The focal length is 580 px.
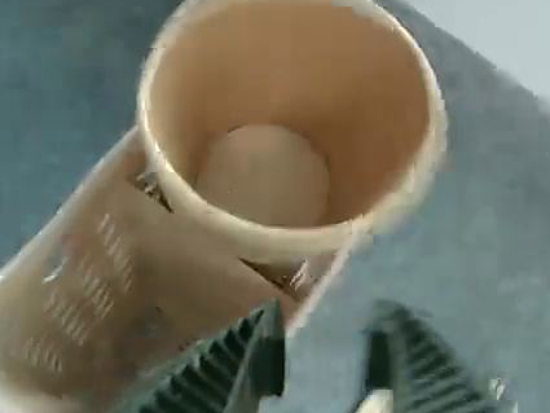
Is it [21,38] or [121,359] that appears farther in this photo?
[21,38]

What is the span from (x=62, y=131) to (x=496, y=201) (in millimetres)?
269

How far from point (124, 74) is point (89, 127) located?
0.136ft

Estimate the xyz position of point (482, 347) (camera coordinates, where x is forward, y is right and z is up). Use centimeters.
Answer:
(33.2, 12.1, -8.3)

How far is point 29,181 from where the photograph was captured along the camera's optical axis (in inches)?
13.40

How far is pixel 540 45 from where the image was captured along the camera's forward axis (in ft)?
1.18

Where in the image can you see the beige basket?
(53,317)

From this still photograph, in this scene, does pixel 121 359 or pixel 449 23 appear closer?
pixel 121 359

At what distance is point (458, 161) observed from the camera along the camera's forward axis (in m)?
0.37

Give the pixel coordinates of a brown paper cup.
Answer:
(291, 111)

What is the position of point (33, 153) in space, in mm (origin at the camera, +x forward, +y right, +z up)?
(347, -137, 30)

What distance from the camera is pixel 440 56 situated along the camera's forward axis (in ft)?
1.32

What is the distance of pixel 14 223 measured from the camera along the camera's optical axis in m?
0.33

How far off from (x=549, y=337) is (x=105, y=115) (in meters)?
0.30

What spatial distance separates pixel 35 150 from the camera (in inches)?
13.71

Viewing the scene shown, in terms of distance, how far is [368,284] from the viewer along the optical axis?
339mm

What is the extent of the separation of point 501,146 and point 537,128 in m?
0.03

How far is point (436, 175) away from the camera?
36.9cm
